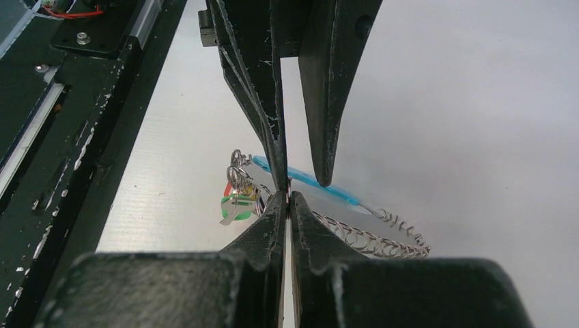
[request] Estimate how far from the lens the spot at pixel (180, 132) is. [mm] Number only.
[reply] 306
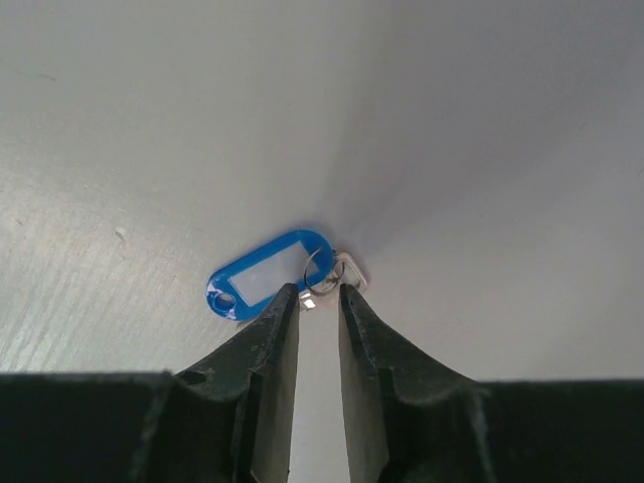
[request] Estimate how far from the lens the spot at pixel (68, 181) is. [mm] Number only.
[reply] 132
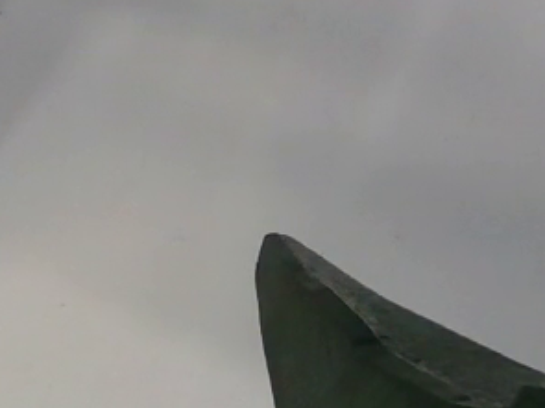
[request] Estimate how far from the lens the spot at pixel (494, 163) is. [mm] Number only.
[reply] 283
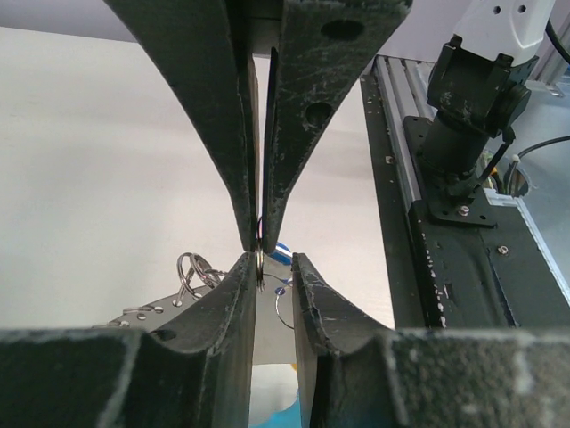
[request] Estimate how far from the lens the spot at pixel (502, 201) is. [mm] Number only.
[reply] 433
